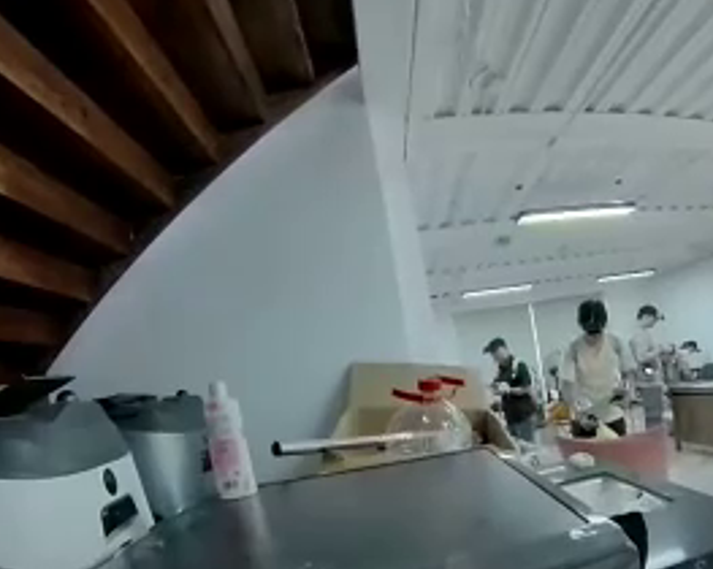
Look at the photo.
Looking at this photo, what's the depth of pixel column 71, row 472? 0.60 m
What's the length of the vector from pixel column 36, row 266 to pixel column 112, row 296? 0.39 m
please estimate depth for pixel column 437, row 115 2.69 m
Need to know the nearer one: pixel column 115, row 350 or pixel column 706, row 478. Pixel column 115, row 350
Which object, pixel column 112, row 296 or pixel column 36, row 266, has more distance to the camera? Pixel column 112, row 296
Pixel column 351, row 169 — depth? 1.97 m
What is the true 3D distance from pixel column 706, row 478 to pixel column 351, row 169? 3.73 m
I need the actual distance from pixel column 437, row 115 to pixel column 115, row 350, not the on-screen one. 2.31 m
